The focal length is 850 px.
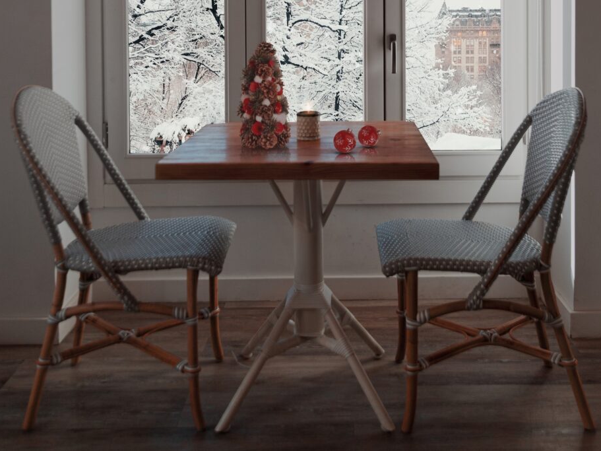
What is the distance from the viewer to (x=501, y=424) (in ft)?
7.76

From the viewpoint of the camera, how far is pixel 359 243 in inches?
140

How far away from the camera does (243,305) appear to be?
3.52 meters

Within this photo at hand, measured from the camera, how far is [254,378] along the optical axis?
2405mm

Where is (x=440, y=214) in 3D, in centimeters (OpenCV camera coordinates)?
(58, -5, 352)

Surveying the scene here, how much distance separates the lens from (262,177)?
2.11 m

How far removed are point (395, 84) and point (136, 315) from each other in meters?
1.40

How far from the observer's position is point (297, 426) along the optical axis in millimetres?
2372

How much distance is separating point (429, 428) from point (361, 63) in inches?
65.9

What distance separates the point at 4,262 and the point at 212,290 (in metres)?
0.85

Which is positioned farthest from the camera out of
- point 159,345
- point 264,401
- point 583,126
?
point 159,345

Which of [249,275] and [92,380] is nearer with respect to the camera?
[92,380]

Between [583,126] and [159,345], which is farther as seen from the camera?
[159,345]

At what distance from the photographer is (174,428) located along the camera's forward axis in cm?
237

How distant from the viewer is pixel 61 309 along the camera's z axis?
2.43 meters

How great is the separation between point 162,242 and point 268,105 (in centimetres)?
50

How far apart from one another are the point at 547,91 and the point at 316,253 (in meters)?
1.37

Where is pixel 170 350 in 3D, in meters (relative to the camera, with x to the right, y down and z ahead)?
(-0.46, 0.44, 3.01)

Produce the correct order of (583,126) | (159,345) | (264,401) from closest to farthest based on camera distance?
(583,126) → (264,401) → (159,345)

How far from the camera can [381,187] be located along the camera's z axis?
11.5 ft

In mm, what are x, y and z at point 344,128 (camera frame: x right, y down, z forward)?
(146, -325, 2854)

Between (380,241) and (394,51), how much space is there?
1178 mm
